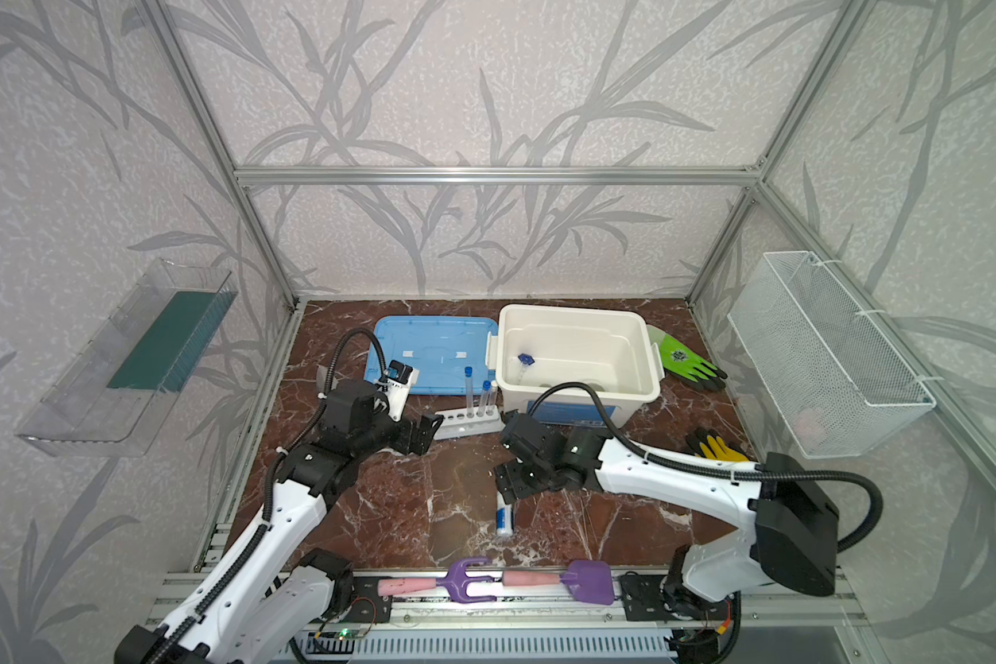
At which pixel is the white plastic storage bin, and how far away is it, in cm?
(534, 348), 108.7 cm
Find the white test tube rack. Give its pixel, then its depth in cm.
(466, 422), 94.7 cm
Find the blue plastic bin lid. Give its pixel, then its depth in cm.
(441, 349), 112.0 cm
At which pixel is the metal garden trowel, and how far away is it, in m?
(321, 370), 1.108 m
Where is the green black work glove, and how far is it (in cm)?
(677, 358), 109.4 cm
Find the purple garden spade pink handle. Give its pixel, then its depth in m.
(589, 582), 0.775 m
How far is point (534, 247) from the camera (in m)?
1.161
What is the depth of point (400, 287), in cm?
127.2
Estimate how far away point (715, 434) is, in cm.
94.5
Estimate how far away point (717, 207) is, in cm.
106.5
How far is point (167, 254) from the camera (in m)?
0.797
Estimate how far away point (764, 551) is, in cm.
44.5
